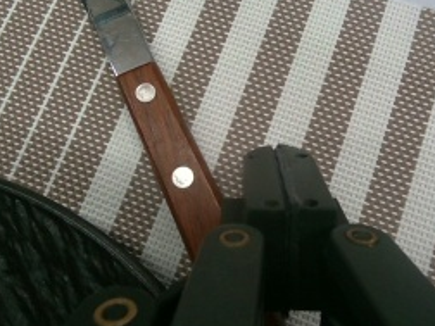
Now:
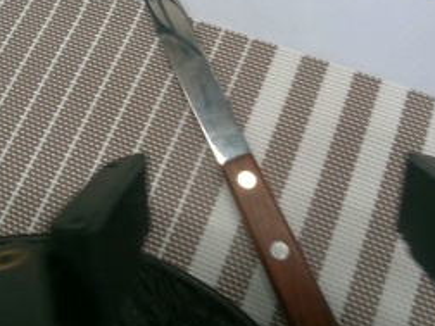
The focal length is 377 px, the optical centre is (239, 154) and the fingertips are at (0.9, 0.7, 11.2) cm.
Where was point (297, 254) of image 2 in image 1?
[205, 181]
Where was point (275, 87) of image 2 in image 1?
out of view
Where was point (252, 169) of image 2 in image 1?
[154, 82]
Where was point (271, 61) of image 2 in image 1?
out of view
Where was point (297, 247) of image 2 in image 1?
[206, 173]
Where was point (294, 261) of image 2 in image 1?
[200, 189]
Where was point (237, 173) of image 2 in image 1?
[134, 86]
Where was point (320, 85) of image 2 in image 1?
out of view
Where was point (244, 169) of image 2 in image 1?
[143, 82]
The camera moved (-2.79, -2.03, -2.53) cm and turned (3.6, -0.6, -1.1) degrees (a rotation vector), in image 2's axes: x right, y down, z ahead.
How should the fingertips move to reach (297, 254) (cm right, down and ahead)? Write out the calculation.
In image 1: (205, 181)
Lens distortion: small
Without the rotation = (205, 181) rotated by (-3.6, 0.6, 1.1) degrees = (208, 204)
Shift in x = 208 - 297 = -89 px
Pixels from centre = 208 - 239 = -31 px
Depth = (focal length × move right - pixels from centre × move ahead) / shift = (377 × (-2.79) - (-31) × (-2.53)) / (-89) = (-1051.83 - 78.43) / (-89) = -1130.26 / (-89) = 12.7 cm
Right of the camera = (x - centre x) × depth / focal length = (297 - 239) × 12.7 / 377 = 2.0 cm
Down from the camera = (y - centre y) × depth / focal length = (254 - 154) × 12.7 / 377 = 3.4 cm
From the fingertips = (right, down, depth) - fingertips = (2.0, 3.4, 12.7) - (0.9, 0.7, 11.2) = (1.1, 2.7, 1.5) cm
Between the fingers? no
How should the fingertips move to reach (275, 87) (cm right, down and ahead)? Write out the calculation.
In image 1: out of view, so can't triangulate
Estimated depth ≈ 15.3 cm
Right of the camera = (x - centre x) × depth / focal length = (275 - 239) × 15.3 / 377 = 1.5 cm
Down from the camera = (y - centre y) × depth / focal length = (87 - 154) × 15.3 / 377 = -2.7 cm
From the fingertips = (right, down, depth) - fingertips = (1.5, -2.7, 15.3) - (0.9, 0.7, 11.2) = (0.6, -3.4, 4.1) cm
Between the fingers? no
